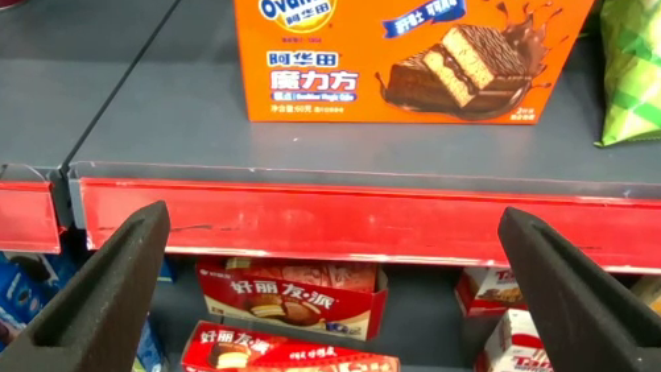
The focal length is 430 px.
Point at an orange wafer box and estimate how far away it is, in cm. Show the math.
Location: (408, 53)
Endpoints: (240, 59), (565, 59)
Apparent size = 565 - 240 = 325 px
Physical size ≈ 17.8 cm
Depth = focal length * physical size / apparent size = 430 * 17.8 / 325 = 23.6 cm
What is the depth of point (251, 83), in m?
0.251
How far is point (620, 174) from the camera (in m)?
0.234
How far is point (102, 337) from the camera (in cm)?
8.1
